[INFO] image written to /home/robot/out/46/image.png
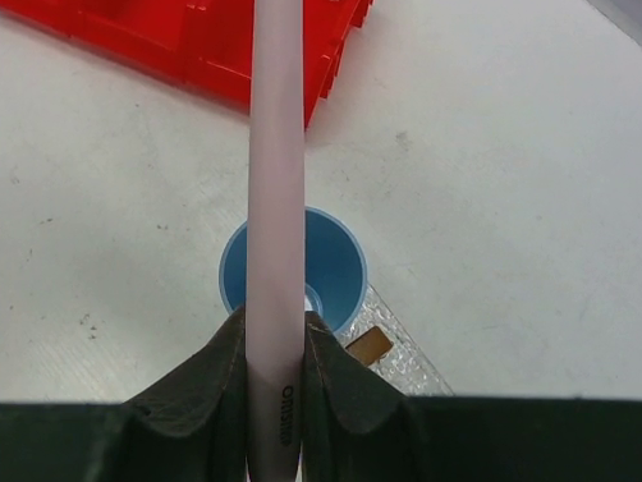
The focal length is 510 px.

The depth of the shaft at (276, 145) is 0.110 meters.
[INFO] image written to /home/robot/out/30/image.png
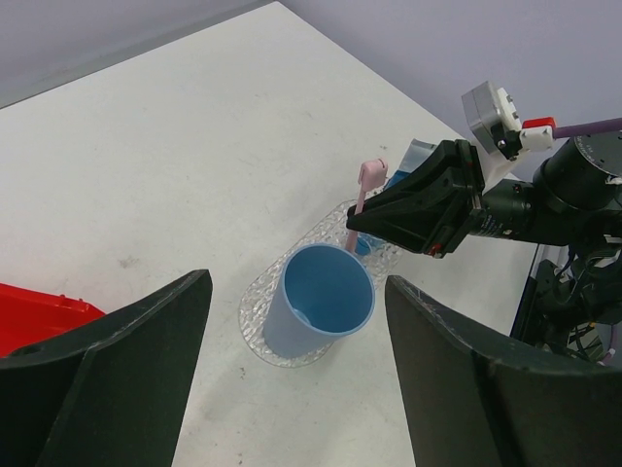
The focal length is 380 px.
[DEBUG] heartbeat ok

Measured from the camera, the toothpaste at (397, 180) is 0.400 meters away.
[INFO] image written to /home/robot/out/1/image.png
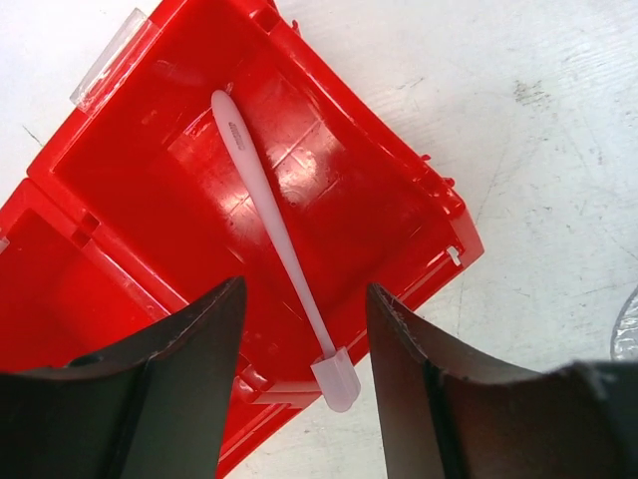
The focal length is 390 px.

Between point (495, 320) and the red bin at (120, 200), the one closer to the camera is the red bin at (120, 200).
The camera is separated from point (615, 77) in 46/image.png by 0.515 meters.
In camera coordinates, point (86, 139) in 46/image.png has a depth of 0.455 meters.
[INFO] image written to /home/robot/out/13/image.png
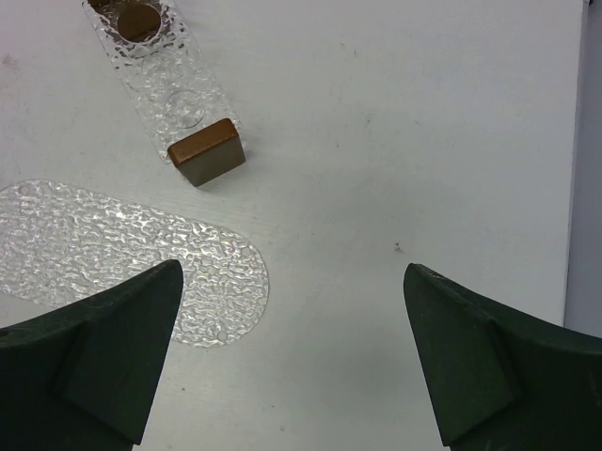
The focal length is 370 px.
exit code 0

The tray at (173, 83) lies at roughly 0.390 meters from the camera.
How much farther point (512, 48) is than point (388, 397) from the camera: 0.057 meters.
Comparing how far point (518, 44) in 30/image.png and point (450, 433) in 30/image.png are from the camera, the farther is point (518, 44) in 30/image.png.
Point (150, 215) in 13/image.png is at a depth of 0.370 meters.
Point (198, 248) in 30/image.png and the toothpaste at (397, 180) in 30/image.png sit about 0.241 meters from each other.
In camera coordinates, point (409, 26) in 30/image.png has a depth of 0.725 meters.
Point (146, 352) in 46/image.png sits 0.400 meters from the camera.
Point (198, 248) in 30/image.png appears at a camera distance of 0.455 meters.
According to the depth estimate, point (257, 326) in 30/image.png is 0.429 meters from the camera.
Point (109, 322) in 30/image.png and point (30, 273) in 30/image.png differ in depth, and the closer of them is point (109, 322) in 30/image.png.
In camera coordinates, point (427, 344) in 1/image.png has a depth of 0.085 meters.
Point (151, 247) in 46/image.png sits 0.428 meters from the camera.
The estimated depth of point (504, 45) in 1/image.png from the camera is 0.212 meters.
